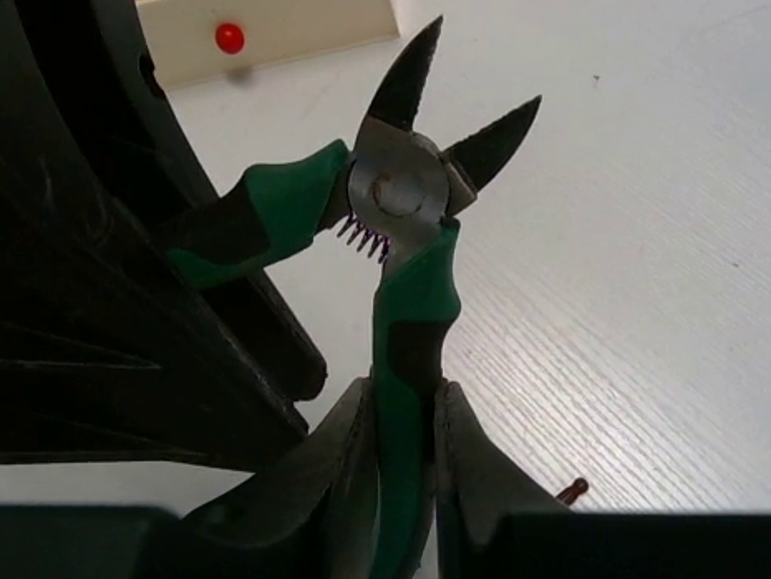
Sideways adjustment for the tiny red knob?
A. 136 mm to the right
B. 136 mm to the left
B. 136 mm to the left

How much approach distance remains between the fingertips and the tiny red knob?
A. 217 mm
B. 536 mm
C. 341 mm
D. 138 mm
C. 341 mm

